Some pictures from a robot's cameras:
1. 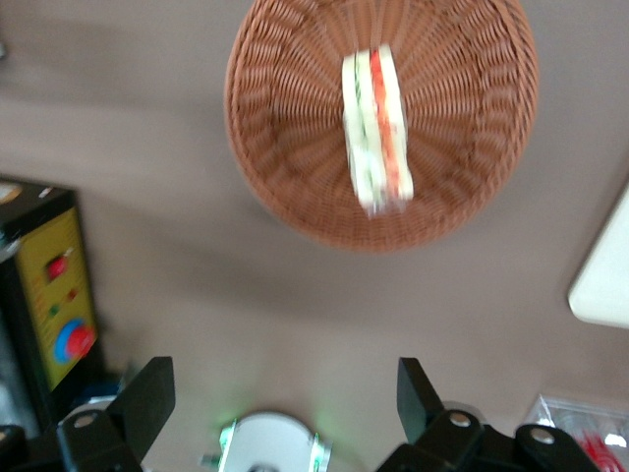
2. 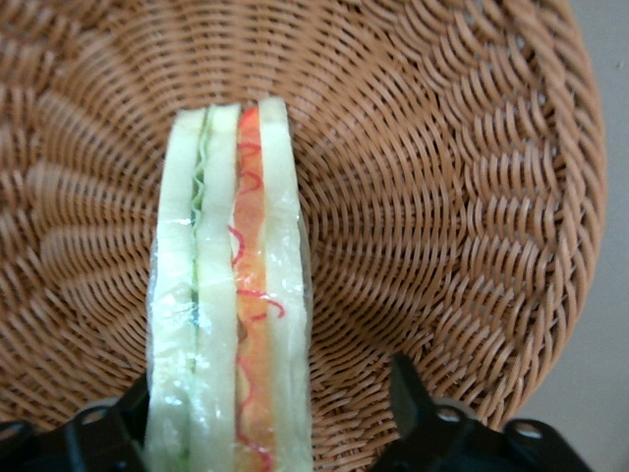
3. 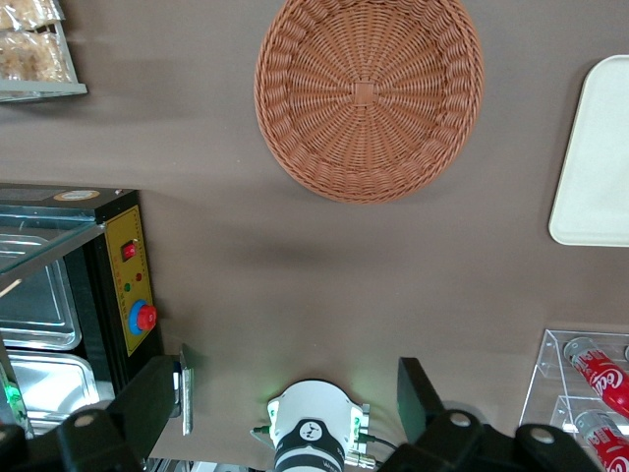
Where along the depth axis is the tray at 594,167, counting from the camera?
About 54.9 cm.
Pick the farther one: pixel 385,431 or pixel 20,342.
pixel 385,431
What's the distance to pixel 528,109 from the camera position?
About 52.9 cm.
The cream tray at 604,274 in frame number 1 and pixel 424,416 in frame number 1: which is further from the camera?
That's the cream tray at 604,274 in frame number 1.
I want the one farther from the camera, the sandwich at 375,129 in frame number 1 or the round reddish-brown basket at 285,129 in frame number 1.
The round reddish-brown basket sits farther back.
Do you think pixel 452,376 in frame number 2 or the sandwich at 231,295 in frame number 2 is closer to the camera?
The sandwich at 231,295 in frame number 2.
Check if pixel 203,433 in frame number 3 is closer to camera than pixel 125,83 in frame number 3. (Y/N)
N
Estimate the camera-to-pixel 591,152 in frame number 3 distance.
I'd estimate 54.2 cm.
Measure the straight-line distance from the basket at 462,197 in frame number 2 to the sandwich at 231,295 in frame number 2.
Roughly 11.7 cm in a straight line.
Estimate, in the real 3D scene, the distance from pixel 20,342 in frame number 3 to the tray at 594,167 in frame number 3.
Looks like 92.6 cm.
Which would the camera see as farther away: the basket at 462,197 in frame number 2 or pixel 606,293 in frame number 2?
Pixel 606,293 in frame number 2 lies farther out.
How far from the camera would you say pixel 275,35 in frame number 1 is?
It's roughly 36.7 cm from the lens.
